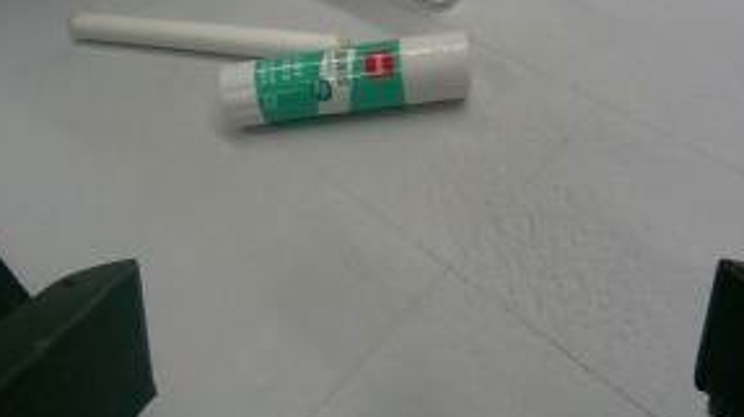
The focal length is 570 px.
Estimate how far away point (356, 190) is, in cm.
21.4
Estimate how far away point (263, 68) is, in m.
0.22
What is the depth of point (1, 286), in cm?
23.5
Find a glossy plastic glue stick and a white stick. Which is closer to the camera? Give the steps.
Glossy plastic glue stick: pixel (400, 71), depth ~ 21.0 cm
White stick: pixel (136, 32), depth ~ 26.6 cm
Compare the depths: 21.0 < 26.6
Closer to the camera: glossy plastic glue stick
